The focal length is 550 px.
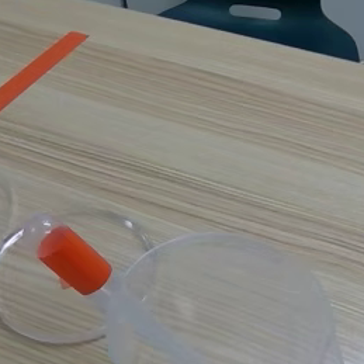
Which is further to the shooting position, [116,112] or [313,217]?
[116,112]

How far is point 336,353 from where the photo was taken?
0.174 m

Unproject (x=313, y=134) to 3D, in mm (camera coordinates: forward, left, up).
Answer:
(413, -100, 36)

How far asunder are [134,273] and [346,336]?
145 mm

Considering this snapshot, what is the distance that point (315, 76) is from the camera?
471mm

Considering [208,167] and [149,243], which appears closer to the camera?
[149,243]

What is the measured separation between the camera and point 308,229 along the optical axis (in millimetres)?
339

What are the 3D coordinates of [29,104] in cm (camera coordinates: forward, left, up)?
(42.8, 11.7, 5.9)

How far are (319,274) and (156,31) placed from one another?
0.302 metres

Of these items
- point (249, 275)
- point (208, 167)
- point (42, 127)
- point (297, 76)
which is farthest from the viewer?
point (297, 76)

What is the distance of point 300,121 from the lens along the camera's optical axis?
42.3cm

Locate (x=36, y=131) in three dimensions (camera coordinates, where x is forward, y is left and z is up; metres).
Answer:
(0.403, 0.104, 0.036)

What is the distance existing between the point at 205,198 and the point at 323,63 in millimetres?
207

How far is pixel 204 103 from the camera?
1.433 ft

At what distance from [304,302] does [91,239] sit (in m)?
0.166

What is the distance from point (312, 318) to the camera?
0.188m

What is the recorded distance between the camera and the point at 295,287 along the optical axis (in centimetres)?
19.7

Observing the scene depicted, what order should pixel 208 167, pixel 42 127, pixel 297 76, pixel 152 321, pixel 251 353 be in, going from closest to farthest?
pixel 152 321 → pixel 251 353 → pixel 208 167 → pixel 42 127 → pixel 297 76

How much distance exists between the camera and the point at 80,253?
6.44 inches

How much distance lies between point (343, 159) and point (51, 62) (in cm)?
25.4

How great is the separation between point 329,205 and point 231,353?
136mm

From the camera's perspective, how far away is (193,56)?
1.602ft

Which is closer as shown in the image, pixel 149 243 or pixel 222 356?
pixel 222 356
